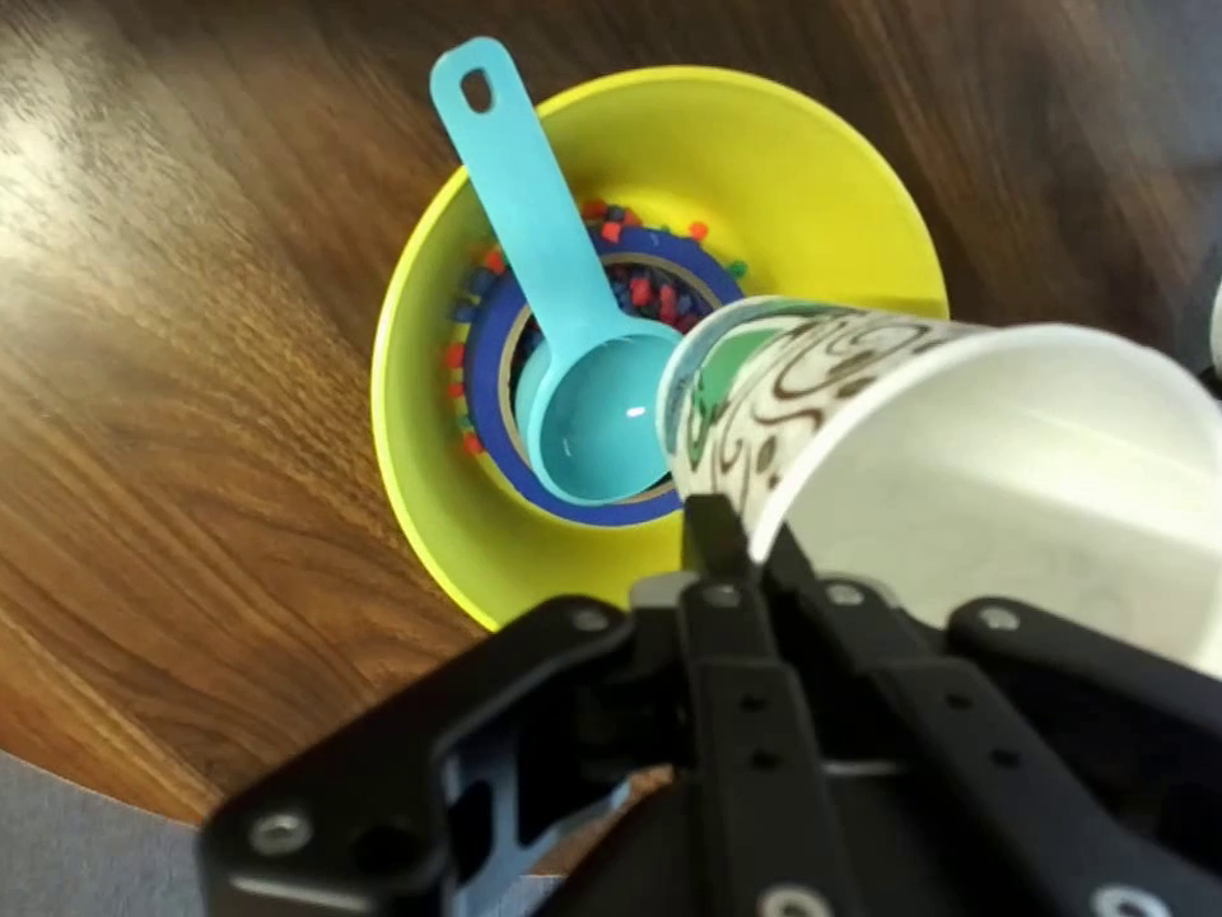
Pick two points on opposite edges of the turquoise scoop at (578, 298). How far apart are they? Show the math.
Real span ≈ 13.2 cm
Edges: (519, 73), (630, 497)
Apparent span = √((630 − 519)² + (497 − 73)²) = 438 px
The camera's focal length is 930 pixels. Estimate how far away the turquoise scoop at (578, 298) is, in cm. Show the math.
Depth = focal length × real span ÷ apparent span = 930 × 13.2 ÷ 438 = 28.0 cm
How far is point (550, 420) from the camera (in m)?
0.281
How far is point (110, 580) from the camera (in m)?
0.306
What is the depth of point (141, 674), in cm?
31.6
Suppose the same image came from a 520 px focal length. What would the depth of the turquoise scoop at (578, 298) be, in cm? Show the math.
Depth = focal length × real span ÷ apparent span = 520 × 13.2 ÷ 438 = 15.7 cm
